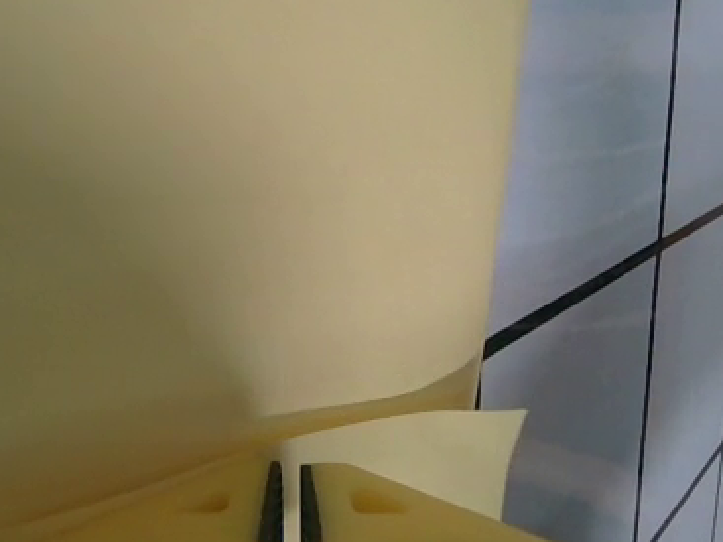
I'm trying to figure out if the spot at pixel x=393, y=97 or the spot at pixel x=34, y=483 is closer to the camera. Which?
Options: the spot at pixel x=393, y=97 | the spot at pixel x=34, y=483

the spot at pixel x=34, y=483

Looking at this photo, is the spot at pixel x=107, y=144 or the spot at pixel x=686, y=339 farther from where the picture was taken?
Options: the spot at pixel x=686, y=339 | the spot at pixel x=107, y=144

the spot at pixel x=686, y=339

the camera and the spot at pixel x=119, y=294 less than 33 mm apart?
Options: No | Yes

No

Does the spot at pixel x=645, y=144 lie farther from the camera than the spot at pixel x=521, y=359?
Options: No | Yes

Yes

